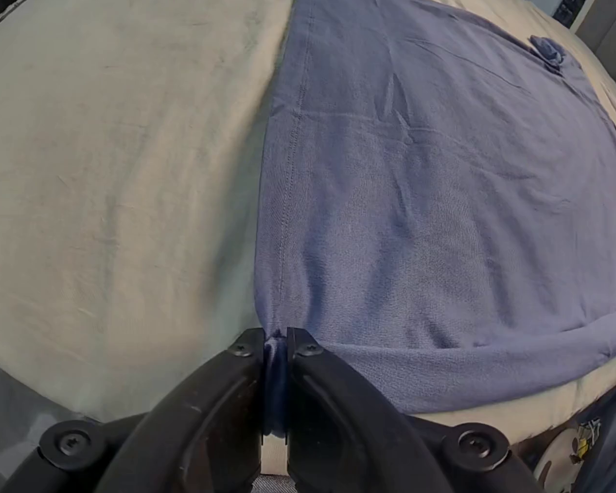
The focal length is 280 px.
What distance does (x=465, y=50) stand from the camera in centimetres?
22.7

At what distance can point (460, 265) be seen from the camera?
0.527 feet

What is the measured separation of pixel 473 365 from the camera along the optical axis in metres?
0.144

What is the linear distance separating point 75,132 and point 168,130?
0.263 ft

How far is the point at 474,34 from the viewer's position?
0.816ft

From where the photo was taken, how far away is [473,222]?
0.169 meters

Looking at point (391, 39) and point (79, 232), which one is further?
point (391, 39)

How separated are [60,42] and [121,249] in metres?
0.307

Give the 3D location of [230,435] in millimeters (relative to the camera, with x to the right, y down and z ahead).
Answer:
(-20, 56, 67)

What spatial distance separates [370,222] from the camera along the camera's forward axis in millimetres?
158

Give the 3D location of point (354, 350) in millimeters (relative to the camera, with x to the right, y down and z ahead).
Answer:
(24, 54, 138)

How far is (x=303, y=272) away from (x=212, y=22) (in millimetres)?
246

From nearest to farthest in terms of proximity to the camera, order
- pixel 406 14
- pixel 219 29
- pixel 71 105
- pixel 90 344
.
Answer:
1. pixel 90 344
2. pixel 71 105
3. pixel 219 29
4. pixel 406 14

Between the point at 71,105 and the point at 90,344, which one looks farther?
the point at 71,105

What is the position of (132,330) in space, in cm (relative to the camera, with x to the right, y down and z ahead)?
(-8.7, 4.6, 11.9)

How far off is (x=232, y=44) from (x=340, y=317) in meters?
0.222

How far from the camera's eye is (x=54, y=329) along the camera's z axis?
0.107m

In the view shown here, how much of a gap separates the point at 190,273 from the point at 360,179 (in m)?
0.110

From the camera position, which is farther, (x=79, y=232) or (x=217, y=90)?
(x=217, y=90)

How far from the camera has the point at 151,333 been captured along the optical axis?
0.121 metres

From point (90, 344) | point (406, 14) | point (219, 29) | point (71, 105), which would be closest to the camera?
point (90, 344)

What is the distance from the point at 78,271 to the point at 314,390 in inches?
5.44

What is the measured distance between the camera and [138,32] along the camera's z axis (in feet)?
0.592
